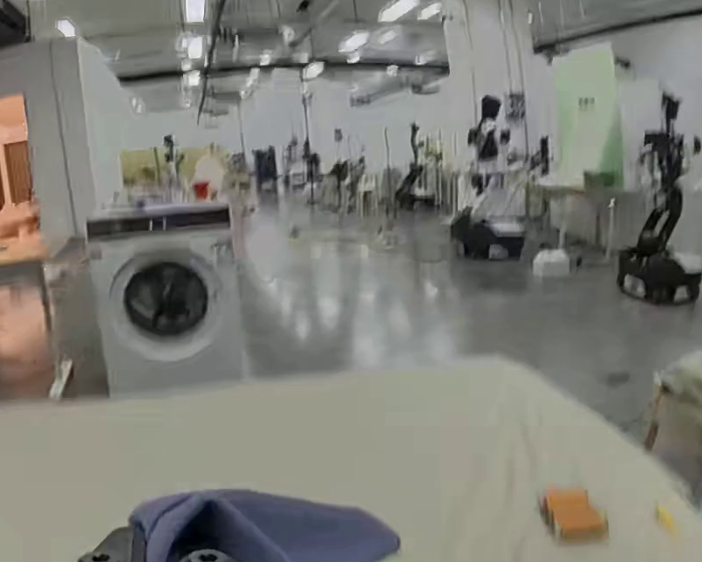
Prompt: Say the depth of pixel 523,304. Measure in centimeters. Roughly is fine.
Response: 353cm

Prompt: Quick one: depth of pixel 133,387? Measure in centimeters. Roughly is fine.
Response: 190cm

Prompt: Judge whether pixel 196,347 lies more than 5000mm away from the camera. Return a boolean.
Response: false

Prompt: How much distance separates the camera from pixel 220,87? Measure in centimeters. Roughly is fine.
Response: 761cm

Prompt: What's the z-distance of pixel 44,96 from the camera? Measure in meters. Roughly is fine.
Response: 5.47m

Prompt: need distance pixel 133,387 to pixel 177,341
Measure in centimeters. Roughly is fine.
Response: 27cm

